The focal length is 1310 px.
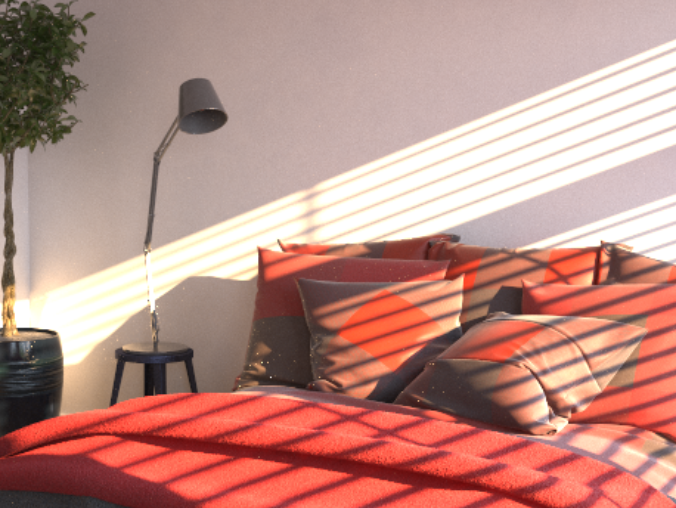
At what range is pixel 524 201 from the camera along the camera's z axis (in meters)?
5.07

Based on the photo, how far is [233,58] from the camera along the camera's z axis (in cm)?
562

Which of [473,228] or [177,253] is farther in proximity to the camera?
[177,253]

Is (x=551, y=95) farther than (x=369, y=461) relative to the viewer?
Yes

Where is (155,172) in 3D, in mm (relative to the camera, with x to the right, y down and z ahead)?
(-763, -341, 5488)

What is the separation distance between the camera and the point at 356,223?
541 cm

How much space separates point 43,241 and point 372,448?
11.0 feet

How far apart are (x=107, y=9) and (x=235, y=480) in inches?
125

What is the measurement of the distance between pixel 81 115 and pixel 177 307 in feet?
3.26

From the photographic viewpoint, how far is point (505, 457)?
3364 millimetres

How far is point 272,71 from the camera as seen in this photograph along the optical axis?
5.53 metres

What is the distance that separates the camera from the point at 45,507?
3.36 m

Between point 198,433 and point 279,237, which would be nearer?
point 198,433

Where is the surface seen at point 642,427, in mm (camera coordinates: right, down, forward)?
(950, 541, 4058)

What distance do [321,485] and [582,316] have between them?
4.83ft

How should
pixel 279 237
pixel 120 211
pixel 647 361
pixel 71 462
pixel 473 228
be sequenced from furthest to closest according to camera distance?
pixel 120 211 → pixel 279 237 → pixel 473 228 → pixel 647 361 → pixel 71 462

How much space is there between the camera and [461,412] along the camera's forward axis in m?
4.05

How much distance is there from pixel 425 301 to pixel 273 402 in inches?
40.5

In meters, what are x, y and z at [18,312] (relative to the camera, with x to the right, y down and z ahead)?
(-1.51, 0.28, 6.14)

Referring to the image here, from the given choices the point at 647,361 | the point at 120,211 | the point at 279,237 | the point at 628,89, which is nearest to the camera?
the point at 647,361

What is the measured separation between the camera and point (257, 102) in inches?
220

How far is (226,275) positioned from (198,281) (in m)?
0.15

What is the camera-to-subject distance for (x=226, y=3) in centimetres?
561
